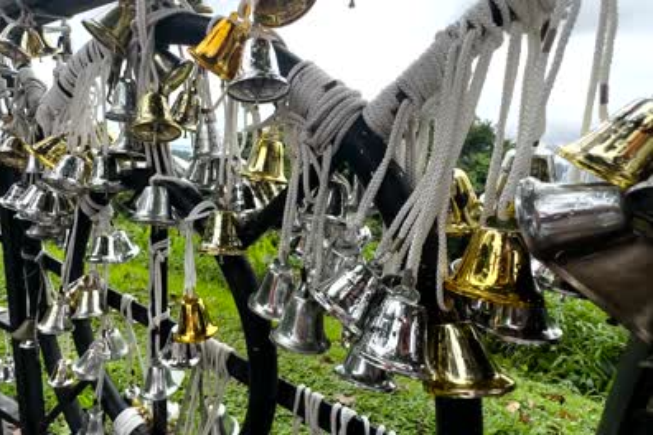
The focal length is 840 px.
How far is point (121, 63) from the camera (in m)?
0.674
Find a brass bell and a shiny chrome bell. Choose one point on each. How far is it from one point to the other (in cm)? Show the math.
Brass bell: pixel (493, 269), depth ≈ 41.2 cm
Shiny chrome bell: pixel (568, 215), depth ≈ 33.5 cm
Difference across the image ≈ 2.8 cm
Depth difference = 41.2 - 33.5 = 7.7 cm
Total distance = √(difference across the image² + depth difference²) = √(2.8² + 7.7²) = 8.2 cm
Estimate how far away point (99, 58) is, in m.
0.666
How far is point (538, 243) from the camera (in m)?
0.337
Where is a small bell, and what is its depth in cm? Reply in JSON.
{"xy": [259, 74], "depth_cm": 49.6}
